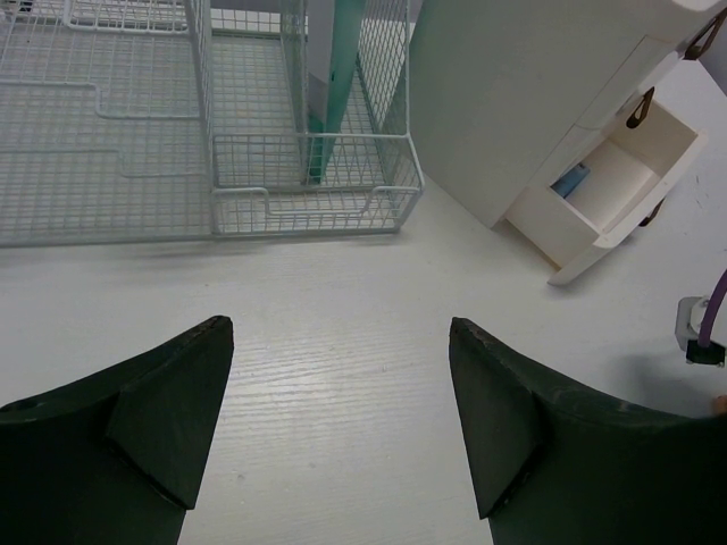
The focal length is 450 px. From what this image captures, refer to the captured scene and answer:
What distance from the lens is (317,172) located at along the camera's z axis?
453 millimetres

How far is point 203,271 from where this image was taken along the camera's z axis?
1.316 ft

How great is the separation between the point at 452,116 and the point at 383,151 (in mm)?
88

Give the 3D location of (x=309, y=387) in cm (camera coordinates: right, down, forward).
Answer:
(-3.8, 9.2, 37.0)

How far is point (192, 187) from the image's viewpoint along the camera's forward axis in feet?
1.439

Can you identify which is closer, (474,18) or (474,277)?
(474,18)

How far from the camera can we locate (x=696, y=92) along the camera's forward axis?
68.3cm

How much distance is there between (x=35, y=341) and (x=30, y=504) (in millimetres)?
354

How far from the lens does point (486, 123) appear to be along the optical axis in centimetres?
40.3

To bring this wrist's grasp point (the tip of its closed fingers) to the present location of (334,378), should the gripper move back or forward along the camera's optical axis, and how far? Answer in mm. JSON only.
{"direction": "forward", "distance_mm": 228}

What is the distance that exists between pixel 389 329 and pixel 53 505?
350mm

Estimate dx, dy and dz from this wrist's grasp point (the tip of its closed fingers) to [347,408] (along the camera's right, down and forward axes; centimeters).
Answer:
(-0.1, 9.2, 21.9)

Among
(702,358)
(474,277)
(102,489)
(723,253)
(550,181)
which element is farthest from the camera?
(723,253)

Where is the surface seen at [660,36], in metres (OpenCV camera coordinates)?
(0.192, -0.151, 0.277)

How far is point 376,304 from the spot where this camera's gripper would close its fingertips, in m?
0.269

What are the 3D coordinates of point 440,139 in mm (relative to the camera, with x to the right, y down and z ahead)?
(87, -141, 456)

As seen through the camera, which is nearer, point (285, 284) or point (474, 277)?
point (285, 284)

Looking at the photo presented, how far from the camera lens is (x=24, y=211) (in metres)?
0.398

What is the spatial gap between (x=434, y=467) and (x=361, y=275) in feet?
0.590

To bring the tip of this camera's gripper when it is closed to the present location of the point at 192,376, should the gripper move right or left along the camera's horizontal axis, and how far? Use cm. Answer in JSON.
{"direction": "left", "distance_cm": 3.6}

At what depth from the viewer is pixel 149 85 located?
494 millimetres

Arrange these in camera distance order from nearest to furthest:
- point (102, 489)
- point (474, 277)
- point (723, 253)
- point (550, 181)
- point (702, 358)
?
point (102, 489) → point (702, 358) → point (550, 181) → point (474, 277) → point (723, 253)

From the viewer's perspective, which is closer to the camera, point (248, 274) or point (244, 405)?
point (244, 405)

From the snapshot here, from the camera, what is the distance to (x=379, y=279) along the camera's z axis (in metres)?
0.430

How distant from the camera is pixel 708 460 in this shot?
1.72 inches

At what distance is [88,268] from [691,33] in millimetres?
479

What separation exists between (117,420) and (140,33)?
57.4 centimetres
